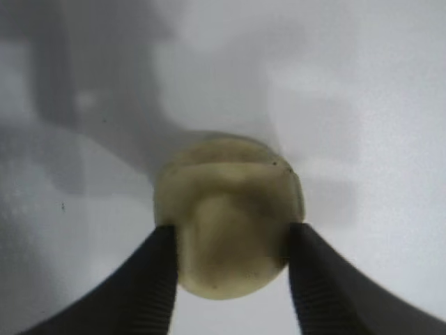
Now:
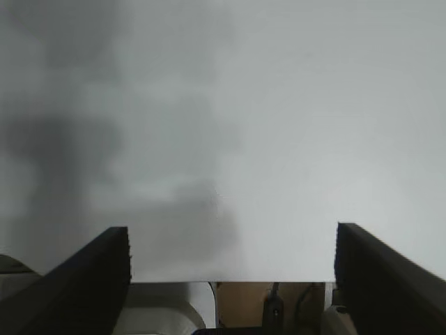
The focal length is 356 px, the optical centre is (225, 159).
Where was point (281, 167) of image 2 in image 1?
out of view
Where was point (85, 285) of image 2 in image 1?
on the gripper
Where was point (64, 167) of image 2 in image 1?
out of view
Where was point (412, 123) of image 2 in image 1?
out of view
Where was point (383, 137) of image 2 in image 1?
out of view
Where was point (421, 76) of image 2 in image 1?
out of view
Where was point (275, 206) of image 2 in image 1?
out of view
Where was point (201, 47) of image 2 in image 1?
out of view
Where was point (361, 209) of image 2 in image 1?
out of view
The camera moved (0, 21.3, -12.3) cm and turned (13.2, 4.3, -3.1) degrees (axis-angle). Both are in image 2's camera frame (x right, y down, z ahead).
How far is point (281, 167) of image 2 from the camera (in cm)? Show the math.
Match in image 1: out of view, so can't triangulate
Depth ≈ 26.9 cm
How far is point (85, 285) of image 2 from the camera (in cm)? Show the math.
Match in image 1: it moves with the camera, so can't triangulate
Depth ≈ 8.7 cm
